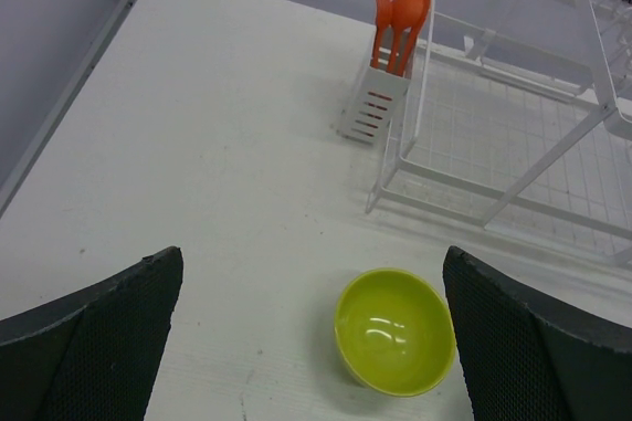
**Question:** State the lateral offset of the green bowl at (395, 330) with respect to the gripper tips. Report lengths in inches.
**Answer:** right by 2.7 inches

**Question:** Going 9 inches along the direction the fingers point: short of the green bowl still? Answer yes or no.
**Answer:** no

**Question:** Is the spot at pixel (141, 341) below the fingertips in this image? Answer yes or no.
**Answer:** yes

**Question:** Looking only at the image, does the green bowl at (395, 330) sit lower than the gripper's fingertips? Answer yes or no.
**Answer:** yes

